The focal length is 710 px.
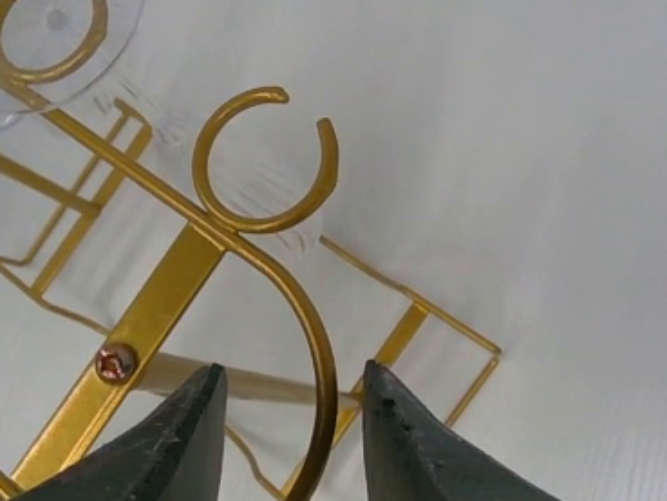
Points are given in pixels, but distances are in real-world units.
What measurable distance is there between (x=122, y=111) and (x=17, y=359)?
0.694ft

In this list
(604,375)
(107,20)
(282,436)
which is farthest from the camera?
(282,436)

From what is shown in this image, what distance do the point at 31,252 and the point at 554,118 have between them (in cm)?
40.4

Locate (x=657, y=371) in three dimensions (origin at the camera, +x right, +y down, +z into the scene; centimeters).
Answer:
(19.9, 7.5, 43.6)

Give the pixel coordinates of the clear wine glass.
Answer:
(40, 15)

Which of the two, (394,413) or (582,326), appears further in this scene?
(582,326)

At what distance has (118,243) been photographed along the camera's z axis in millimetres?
540

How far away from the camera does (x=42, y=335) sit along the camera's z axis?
53.9 centimetres

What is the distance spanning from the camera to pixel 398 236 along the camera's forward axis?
1.614 feet

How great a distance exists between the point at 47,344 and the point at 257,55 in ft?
0.902

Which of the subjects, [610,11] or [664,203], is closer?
[664,203]

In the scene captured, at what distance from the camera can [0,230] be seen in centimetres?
56.8

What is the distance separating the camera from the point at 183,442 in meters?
0.098

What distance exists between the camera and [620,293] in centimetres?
45.0

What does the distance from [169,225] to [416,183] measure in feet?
0.615

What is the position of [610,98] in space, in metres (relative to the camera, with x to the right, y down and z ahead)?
(0.183, -0.100, 0.478)

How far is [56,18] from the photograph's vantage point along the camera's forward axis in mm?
186

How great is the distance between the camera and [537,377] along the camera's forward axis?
1.482ft
